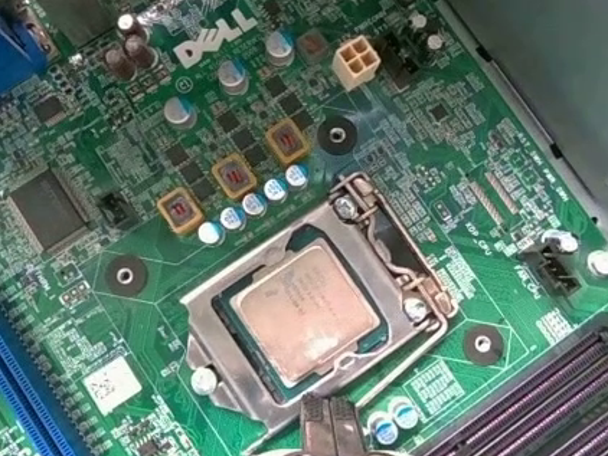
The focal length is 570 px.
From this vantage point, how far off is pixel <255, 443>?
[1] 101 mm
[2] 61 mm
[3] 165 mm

3

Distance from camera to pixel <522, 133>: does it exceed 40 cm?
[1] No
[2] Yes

1

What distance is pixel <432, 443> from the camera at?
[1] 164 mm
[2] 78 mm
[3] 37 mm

1

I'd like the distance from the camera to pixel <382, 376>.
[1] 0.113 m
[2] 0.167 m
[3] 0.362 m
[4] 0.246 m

2

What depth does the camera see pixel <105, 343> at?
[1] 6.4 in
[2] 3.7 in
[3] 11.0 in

1

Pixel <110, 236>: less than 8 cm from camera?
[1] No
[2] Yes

1

